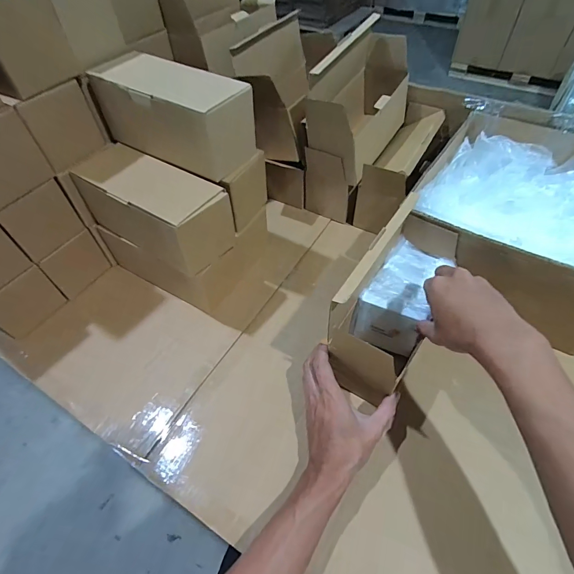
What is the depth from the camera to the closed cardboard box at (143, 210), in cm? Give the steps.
Edges: (83, 162), (231, 247)
True span across the view ≈ 26.1 cm
Span in pixels = √((231 − 83)² + (247 − 162)²) = 171 px
Focal length ≈ 350 px
Depth = focal length × true span ÷ span in pixels = 350 × 26.1 ÷ 171 = 53.4 cm
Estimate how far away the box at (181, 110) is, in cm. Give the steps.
Edges: (90, 86), (255, 135)
True span across the view ≈ 25.0 cm
Span in pixels = √((255 − 90)² + (135 − 86)²) = 172 px
Depth = focal length × true span ÷ span in pixels = 350 × 25.0 ÷ 172 = 50.9 cm
